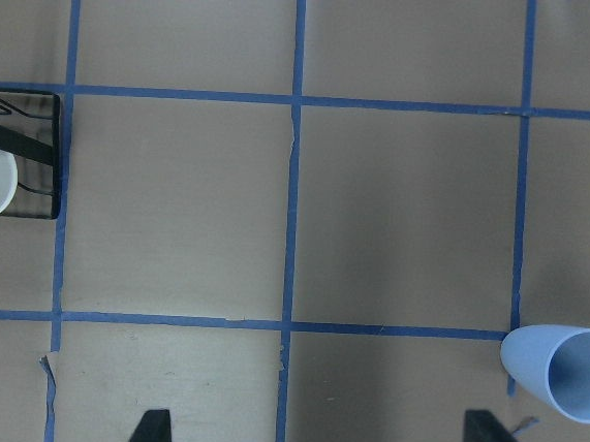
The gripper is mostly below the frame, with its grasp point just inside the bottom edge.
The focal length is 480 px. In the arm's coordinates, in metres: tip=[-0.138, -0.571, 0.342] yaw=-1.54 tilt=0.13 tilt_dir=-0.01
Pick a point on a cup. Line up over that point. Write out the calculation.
Cup: pixel (546, 360)
Where the gripper would land: (287, 311)
Gap right in the image: about 0.219 m
Gap up in the image: about -0.034 m
Image right, in the arm's axes = (cos(yaw), sin(yaw)) = (cos(-1.54), sin(-1.54)) = (0.031, -1.000)
Image up, in the arm's axes = (-sin(yaw), cos(yaw)) = (1.000, 0.031)
Move = gap right * image right + gap up * image up = 0.219 * (0.031, -1.000) + (-0.034) * (1.000, 0.031) = (-0.027, -0.220) m
Goal = tip + move = (-0.138, -0.571) + (-0.027, -0.220) = (-0.165, -0.791) m
Distance to move = sqrt((-0.027)^2 + (-0.220)^2) = 0.222 m
Lined up before the move (within 0.02 m)? 0.222 >= 0.02, so no
